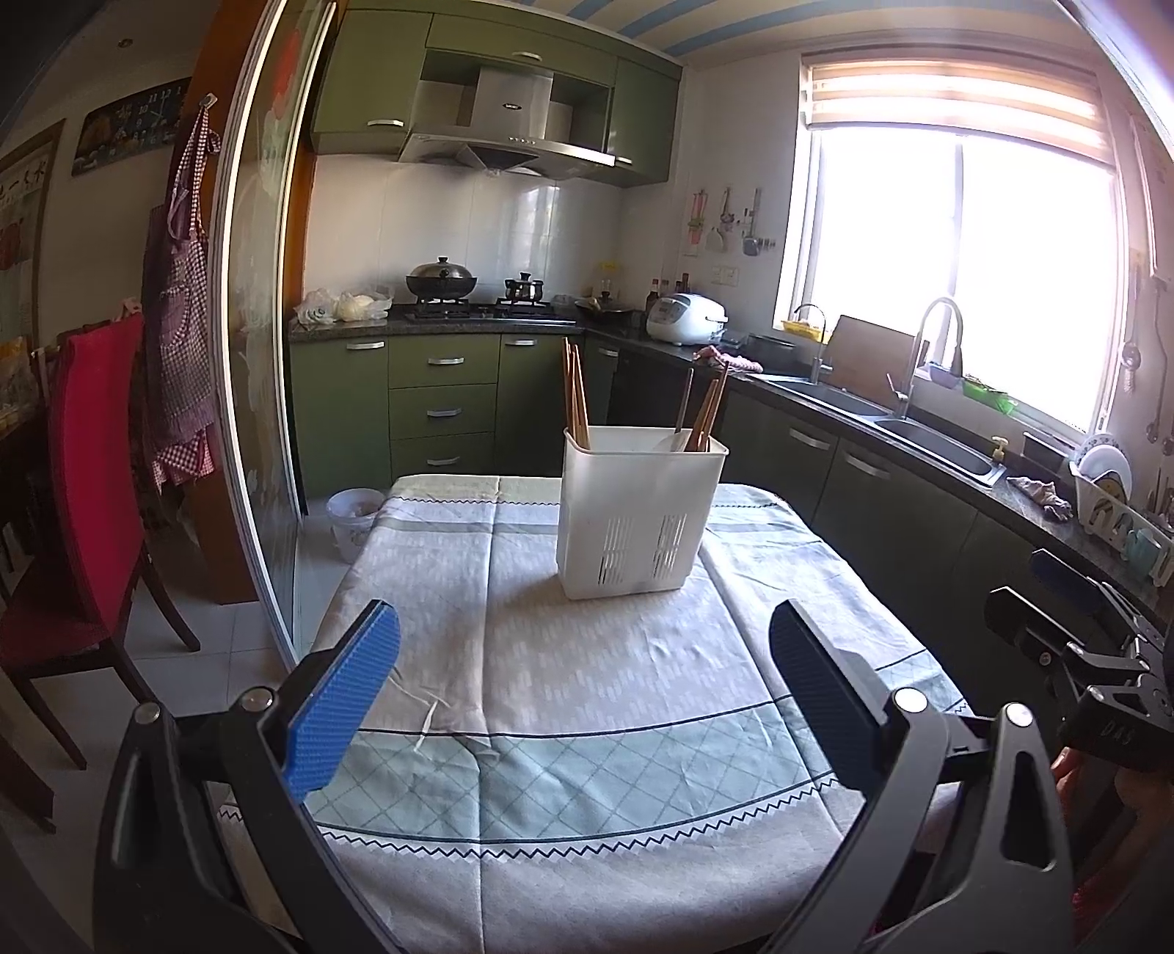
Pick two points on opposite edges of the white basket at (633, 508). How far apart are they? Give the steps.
Actual size ≈ 16.1 cm
Opposite edges: (636, 592), (646, 428)
Size in pixels = √((646 − 636)² + (592 − 428)²) = 164 px
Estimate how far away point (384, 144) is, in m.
1.44
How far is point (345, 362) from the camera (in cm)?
150.3
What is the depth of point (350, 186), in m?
1.59
